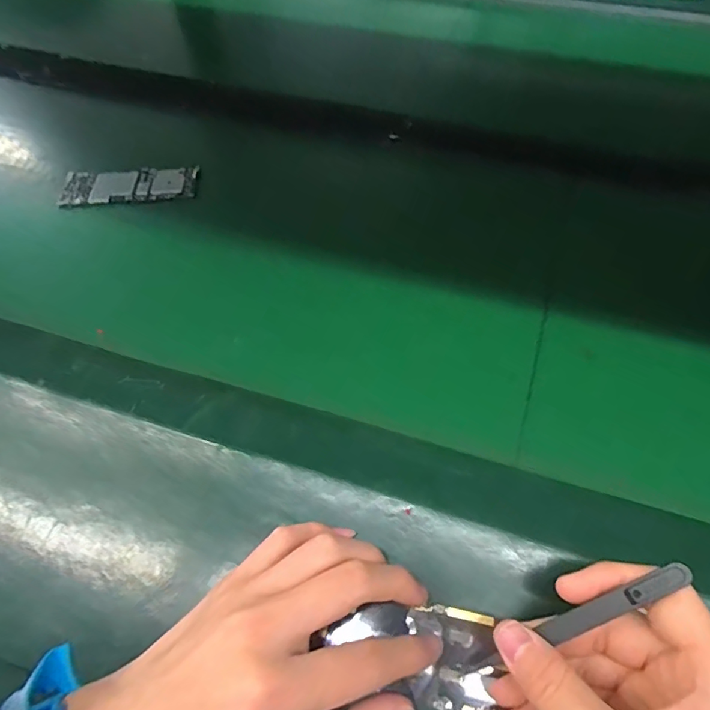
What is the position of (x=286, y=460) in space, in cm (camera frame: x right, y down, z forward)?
(-4.1, 6.5, 29.3)

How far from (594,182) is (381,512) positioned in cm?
86.3

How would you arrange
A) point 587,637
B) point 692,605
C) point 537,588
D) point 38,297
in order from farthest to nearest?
1. point 38,297
2. point 537,588
3. point 587,637
4. point 692,605

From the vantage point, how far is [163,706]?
0.620 feet

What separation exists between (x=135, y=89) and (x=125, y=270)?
253 millimetres

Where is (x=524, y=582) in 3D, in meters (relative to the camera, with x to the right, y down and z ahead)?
(0.091, 0.122, 0.245)

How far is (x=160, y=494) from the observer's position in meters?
0.29

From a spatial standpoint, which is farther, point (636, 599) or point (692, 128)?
point (692, 128)

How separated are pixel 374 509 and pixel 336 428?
55 millimetres

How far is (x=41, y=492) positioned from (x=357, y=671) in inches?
8.94

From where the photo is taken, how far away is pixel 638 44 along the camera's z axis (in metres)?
0.79

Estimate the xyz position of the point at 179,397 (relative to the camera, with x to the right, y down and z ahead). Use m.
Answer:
(-0.116, 0.029, 0.325)

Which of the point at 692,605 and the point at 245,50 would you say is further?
the point at 245,50

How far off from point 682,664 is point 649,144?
946 millimetres

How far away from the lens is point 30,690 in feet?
0.65

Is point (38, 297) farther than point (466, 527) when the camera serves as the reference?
Yes

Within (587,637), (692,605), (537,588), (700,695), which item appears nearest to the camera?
(700,695)

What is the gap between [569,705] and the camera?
6.74 inches

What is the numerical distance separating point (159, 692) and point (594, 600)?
186 millimetres

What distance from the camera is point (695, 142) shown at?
2.658 ft

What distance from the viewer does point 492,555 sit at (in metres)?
0.25

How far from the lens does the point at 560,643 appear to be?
0.663 feet

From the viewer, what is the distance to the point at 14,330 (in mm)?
359
